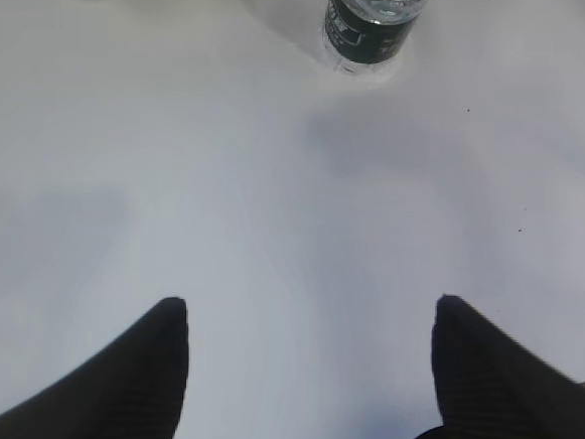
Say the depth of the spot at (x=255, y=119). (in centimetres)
Around 36.8 cm
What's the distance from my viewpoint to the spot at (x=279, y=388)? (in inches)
Around 13.6 in
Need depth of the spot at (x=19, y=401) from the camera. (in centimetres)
Around 33.3 cm
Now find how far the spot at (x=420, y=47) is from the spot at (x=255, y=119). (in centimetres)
Around 14.3 cm
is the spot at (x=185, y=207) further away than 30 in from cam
No
